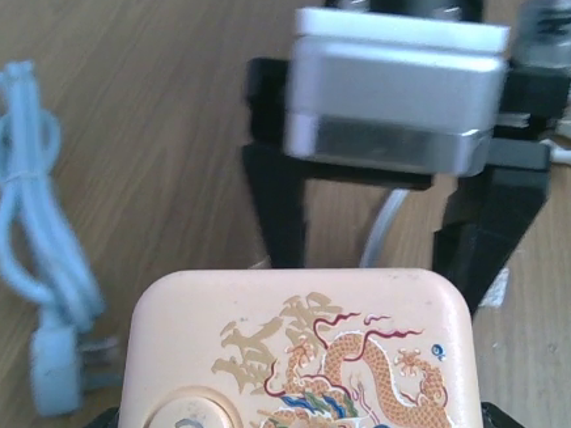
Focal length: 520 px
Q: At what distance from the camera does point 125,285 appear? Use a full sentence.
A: The range from the camera to point 125,285 is 26.2 centimeters.
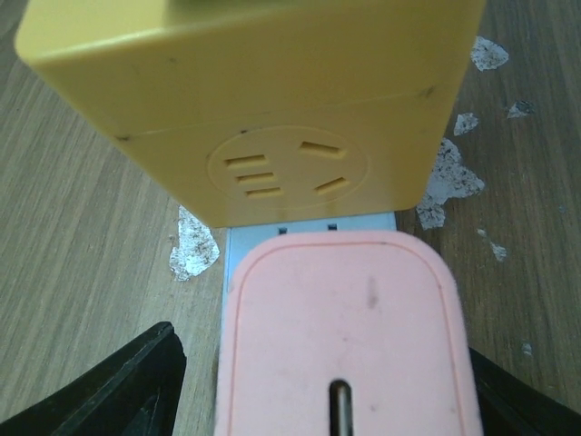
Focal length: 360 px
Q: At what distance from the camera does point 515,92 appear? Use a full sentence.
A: The range from the camera to point 515,92 is 12.7 centimeters.
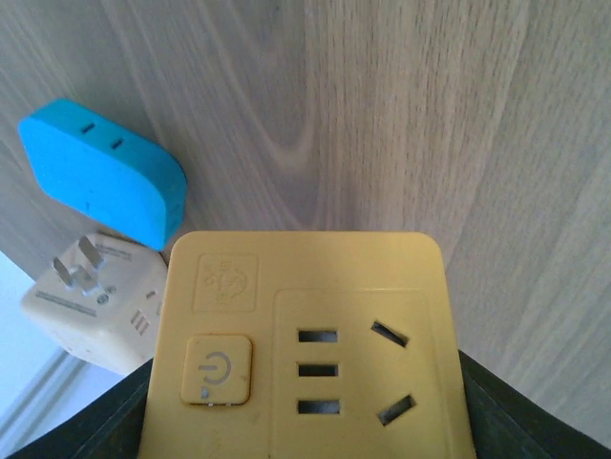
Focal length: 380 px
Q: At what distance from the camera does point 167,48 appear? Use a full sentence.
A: The range from the camera to point 167,48 is 11.4 centimeters.
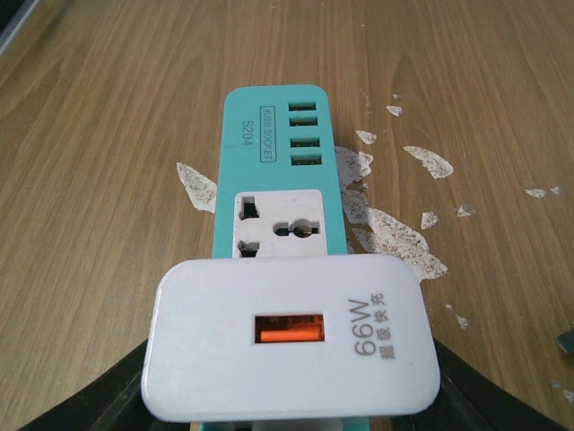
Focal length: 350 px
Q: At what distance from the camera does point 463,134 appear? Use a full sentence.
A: The range from the camera to point 463,134 is 19.1 centimeters.
